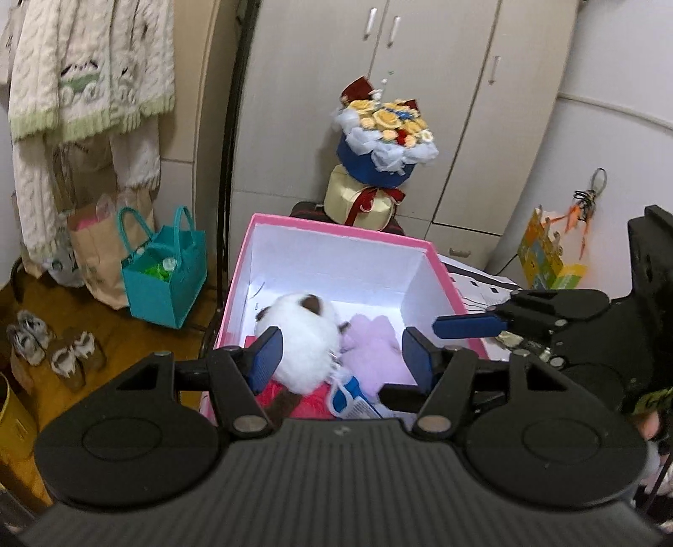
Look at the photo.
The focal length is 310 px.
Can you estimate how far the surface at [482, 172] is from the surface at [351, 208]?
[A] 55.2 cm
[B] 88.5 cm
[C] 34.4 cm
[A]
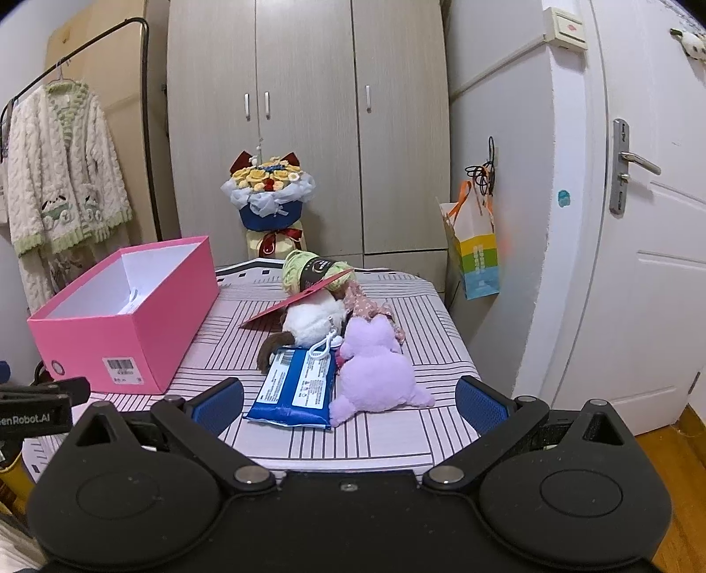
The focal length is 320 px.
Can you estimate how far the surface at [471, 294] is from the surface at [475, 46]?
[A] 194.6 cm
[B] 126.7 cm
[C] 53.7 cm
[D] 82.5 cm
[D]
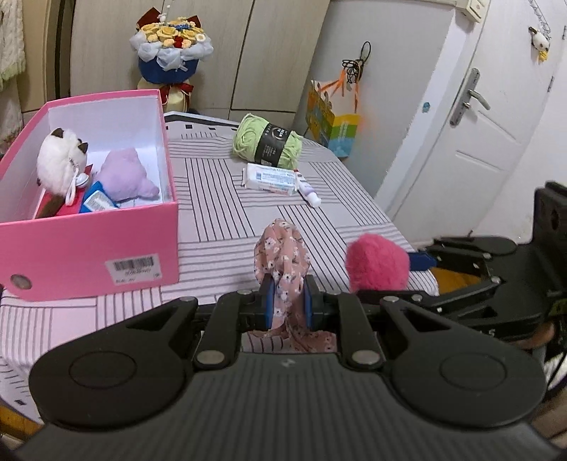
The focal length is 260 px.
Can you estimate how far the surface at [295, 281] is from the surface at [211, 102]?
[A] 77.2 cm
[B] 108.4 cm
[B]
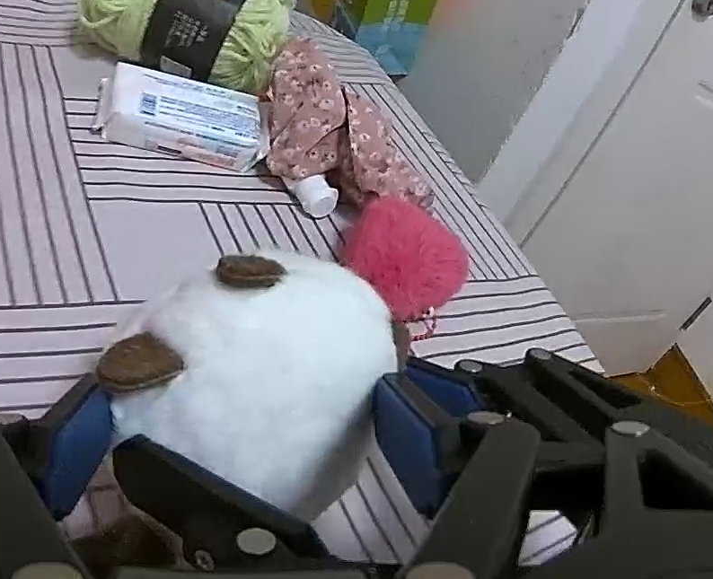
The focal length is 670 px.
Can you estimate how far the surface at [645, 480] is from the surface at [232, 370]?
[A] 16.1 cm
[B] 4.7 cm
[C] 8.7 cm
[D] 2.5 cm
[C]
